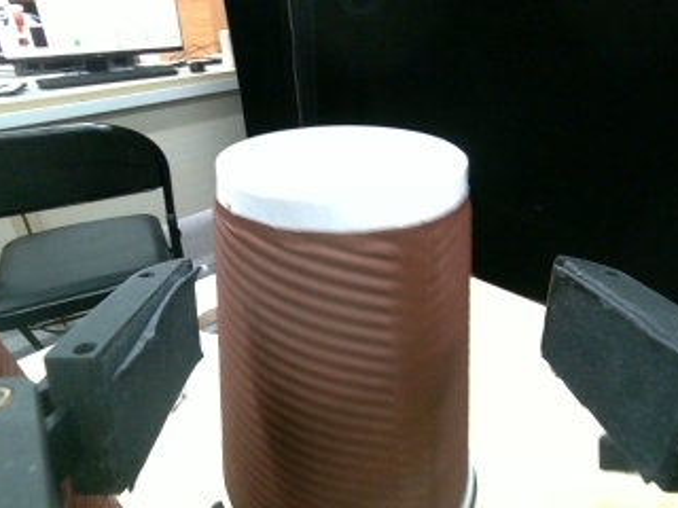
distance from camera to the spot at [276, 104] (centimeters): 145
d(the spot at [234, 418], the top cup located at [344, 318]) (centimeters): 5
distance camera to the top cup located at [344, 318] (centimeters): 11
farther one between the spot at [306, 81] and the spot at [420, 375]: spot at [306, 81]
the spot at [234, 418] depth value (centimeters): 13
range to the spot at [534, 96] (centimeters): 99
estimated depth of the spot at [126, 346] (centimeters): 7
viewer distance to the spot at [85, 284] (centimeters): 100
